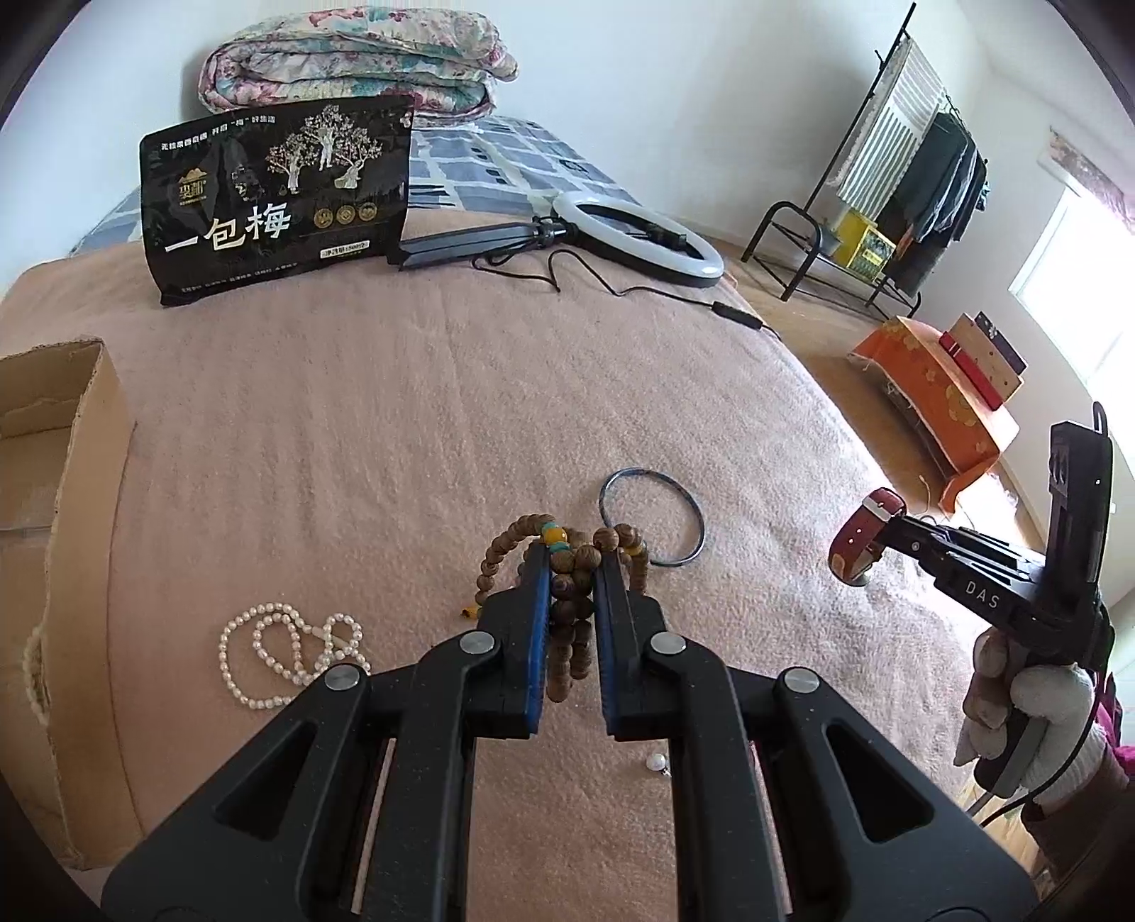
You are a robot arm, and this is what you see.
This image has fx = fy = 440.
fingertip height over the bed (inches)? 3.1 in
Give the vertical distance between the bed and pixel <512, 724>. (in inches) 4.7 in
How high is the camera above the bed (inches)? 7.6 in
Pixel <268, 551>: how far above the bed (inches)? 0.0 in
